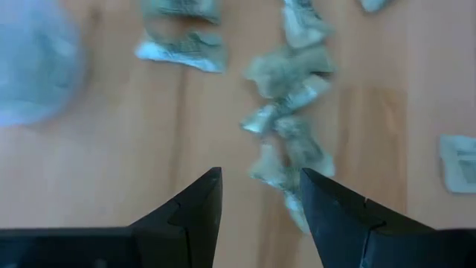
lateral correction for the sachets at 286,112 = right
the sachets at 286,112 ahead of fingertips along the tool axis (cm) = 4.3
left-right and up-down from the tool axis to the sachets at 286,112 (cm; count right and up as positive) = 1.7, 2.0
